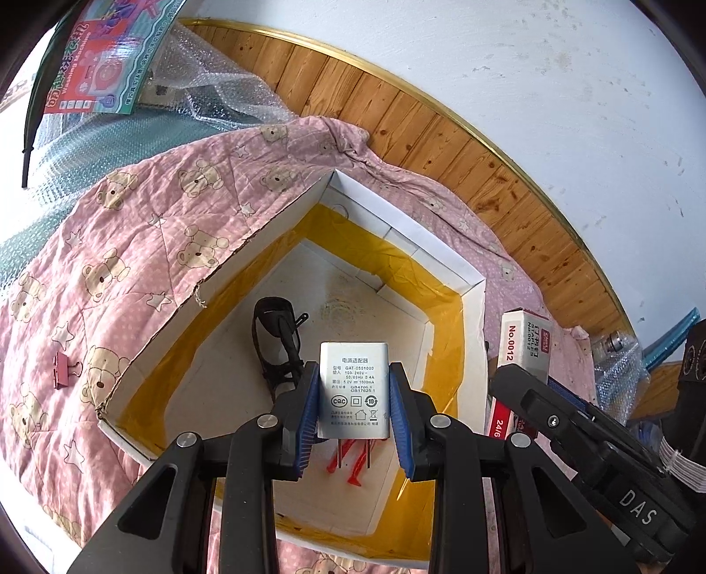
A string stretched from the spot at (352,171) to the spot at (494,141) would measure 0.33 m.
Between the spot at (253,119) and the spot at (531,260), the one closer to the camera is the spot at (253,119).
The distance from the camera to the spot at (563,286) minus the distance to the spot at (494,141) comes out to 0.16 m.
The spot at (305,199) has a depth from the camera of 0.24 m.
Measured point to point, the spot at (305,199) and the spot at (531,260) are 0.64 m apart.
Of the two, the spot at (349,505) and the spot at (352,171), the one nearest the camera is the spot at (349,505).
Measured point to point, the spot at (563,286) and the spot at (349,505) are 0.78 m apart.
